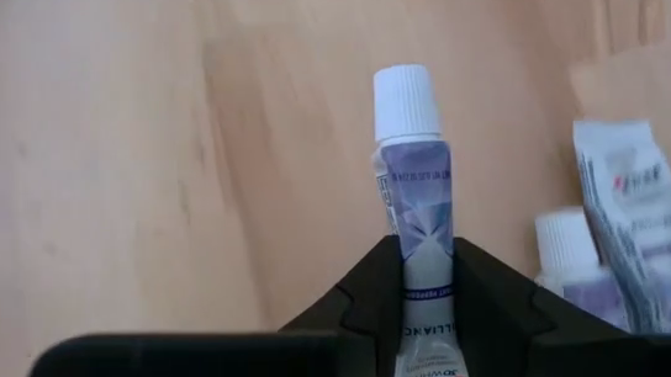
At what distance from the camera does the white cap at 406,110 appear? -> Close to 94 mm.
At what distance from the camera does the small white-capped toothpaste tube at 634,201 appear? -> Close to 126 mm.
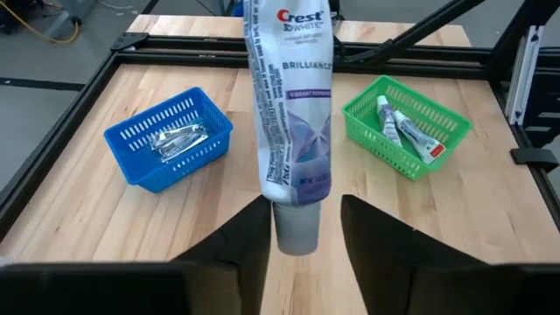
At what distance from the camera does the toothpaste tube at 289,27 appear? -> Close to 82 mm.
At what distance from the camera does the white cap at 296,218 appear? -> Close to 96 mm.
